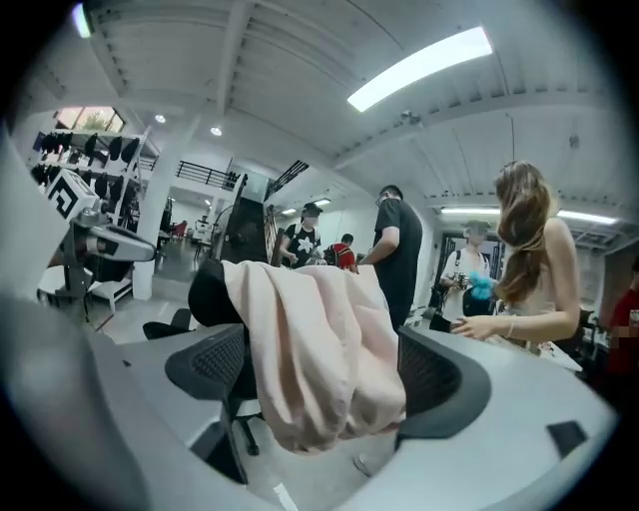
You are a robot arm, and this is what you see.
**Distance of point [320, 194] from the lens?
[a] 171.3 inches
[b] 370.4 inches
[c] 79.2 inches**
a

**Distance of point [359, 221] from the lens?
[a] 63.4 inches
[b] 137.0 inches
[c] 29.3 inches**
b

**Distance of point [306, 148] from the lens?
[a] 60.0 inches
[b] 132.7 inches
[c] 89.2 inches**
c

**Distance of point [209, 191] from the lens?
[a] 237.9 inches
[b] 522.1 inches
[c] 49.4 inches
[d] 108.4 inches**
a

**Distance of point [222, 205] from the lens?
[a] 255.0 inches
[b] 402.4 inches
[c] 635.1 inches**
a

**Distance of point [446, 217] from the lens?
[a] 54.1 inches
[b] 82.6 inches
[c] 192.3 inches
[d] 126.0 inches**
d

